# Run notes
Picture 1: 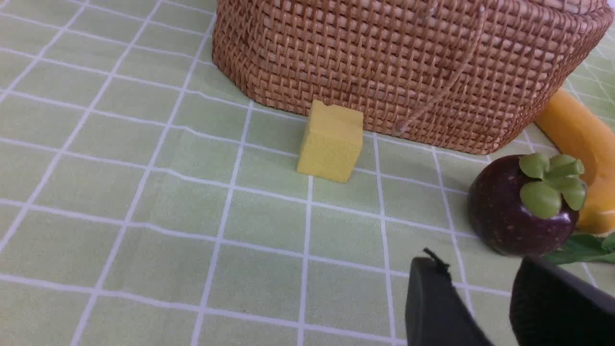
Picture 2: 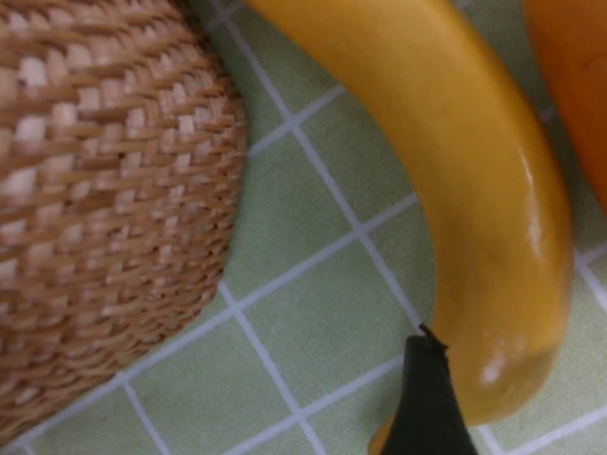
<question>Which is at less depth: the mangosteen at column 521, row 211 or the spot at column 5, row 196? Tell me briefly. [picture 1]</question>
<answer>The spot at column 5, row 196 sits closer.</answer>
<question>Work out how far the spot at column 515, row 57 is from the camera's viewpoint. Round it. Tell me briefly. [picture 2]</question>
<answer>I'd say 16 cm.</answer>
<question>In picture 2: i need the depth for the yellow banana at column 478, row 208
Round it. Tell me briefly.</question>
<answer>Roughly 13 cm.</answer>
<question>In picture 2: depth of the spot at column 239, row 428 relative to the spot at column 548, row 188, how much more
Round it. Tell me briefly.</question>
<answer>By about 6 cm.</answer>
